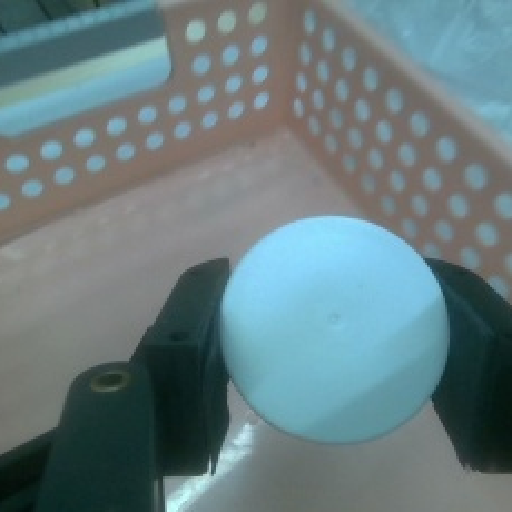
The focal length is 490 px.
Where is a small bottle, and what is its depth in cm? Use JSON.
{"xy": [332, 330], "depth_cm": 7.9}
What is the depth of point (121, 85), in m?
0.208
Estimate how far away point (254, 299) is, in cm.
8.2
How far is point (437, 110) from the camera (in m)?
0.171
